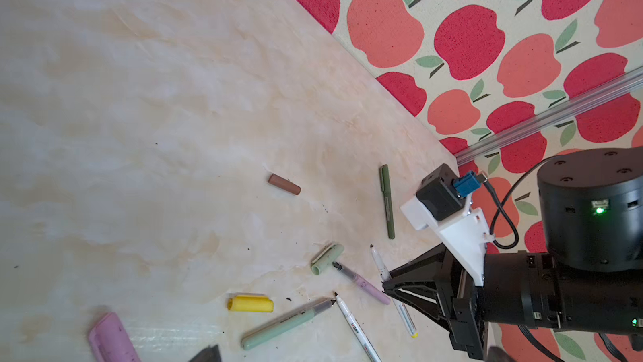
Prompt: If y counts upward from the bottom of the image, does max(y of the dark green pen at (385, 168), y of the white-grey pen at (361, 336)) equal the y of the dark green pen at (385, 168)?
Response: yes

Prompt: Sorting objects by depth in ascending order, with depth measured from the camera, which comes first, the pale green pen at (289, 321) or the dark green pen at (385, 168)?
Response: the pale green pen

Prompt: If a point cloud filter discards everything beyond a cutoff distance, which of the dark green pen at (385, 168) or the white-grey pen at (361, 336) could survive while the other is cut?
Response: the white-grey pen

Prompt: Turned upside down, would this picture show the pale green pen at (289, 321) on the gripper's right?
Response: yes

